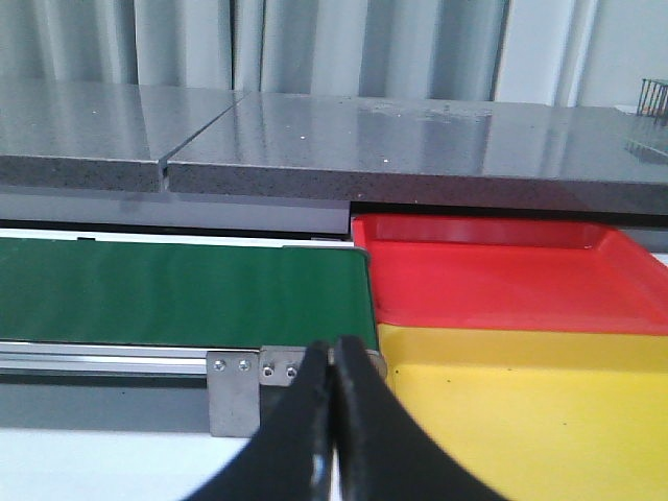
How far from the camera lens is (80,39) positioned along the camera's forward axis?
1207 millimetres

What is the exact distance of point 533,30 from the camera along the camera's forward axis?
111.6cm

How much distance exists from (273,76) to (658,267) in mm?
915

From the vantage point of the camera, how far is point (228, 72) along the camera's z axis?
121.2 centimetres

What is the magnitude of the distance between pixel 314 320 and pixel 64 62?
1.159 m

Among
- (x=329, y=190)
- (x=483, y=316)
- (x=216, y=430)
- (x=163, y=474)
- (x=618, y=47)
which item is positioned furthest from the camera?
(x=618, y=47)

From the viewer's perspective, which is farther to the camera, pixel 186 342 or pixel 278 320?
pixel 278 320

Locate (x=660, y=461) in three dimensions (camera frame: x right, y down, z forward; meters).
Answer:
(0.214, 0.145, 0.336)

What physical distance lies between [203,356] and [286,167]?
0.320 metres

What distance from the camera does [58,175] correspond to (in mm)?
602

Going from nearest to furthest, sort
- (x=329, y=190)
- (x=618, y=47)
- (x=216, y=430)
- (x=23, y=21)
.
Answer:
(x=216, y=430), (x=329, y=190), (x=618, y=47), (x=23, y=21)

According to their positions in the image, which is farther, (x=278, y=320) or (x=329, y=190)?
(x=329, y=190)

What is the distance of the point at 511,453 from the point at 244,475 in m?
0.322

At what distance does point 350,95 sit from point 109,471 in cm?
105.0

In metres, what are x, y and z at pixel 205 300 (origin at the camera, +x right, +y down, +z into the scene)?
(-0.091, 0.045, 0.374)

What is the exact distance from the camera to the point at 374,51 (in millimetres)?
1204

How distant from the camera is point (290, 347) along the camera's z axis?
0.325 metres

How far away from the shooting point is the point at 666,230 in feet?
2.108

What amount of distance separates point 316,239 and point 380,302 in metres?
0.175

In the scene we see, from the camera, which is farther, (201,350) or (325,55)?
(325,55)

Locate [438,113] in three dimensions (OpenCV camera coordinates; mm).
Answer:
(209, -242, 997)

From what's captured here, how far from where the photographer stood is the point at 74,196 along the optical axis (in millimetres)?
633

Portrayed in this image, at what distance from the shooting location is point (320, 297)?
0.384 m
